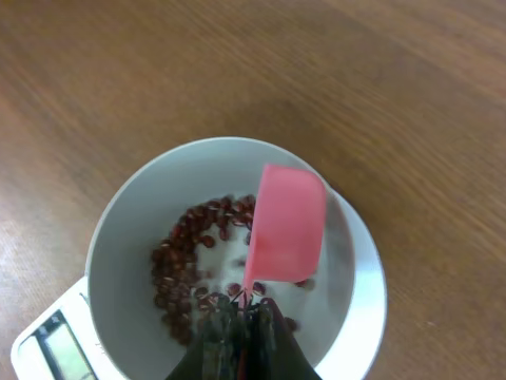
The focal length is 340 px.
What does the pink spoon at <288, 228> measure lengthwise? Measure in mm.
38mm.

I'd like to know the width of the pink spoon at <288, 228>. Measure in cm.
I'd put it at 2.4cm.

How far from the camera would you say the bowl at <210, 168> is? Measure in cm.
It's roughly 18.6cm from the lens.

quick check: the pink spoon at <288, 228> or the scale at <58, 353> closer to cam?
The closer one is the pink spoon.

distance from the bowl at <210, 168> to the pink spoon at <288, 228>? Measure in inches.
Just about 3.3in.

